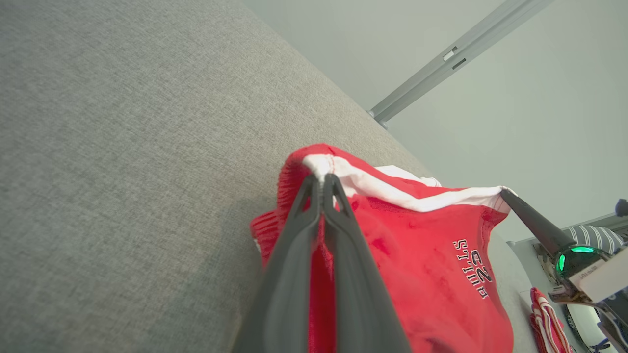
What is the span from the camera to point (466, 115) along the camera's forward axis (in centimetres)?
66.5

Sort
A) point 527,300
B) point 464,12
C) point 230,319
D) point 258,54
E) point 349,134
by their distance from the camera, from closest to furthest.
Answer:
1. point 230,319
2. point 258,54
3. point 349,134
4. point 527,300
5. point 464,12

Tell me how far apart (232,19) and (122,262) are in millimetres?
224

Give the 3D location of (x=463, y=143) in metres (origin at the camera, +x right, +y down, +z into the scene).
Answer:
(0.465, -0.080, 0.731)

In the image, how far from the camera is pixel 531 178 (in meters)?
0.789

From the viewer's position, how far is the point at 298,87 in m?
0.242

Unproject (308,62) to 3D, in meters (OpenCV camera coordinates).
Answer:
(-0.007, -0.133, 0.296)

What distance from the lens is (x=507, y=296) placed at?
1.164ft

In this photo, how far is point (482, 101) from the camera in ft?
2.070

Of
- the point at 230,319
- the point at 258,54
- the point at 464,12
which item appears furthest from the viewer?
the point at 464,12

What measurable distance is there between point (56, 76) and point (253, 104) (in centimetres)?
11.0

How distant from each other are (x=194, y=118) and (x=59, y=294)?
0.103 metres

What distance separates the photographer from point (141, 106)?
12.8 cm

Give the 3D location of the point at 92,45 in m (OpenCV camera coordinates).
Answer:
(-0.123, -0.069, 0.125)

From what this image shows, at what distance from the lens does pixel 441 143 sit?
0.743 metres

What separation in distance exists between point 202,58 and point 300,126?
90 millimetres

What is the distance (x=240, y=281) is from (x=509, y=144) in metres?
0.873

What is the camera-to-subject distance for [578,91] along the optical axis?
570mm

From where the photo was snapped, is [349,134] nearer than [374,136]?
Yes

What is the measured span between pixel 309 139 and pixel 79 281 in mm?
164

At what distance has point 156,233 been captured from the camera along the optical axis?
0.350 ft

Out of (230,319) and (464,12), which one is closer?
(230,319)
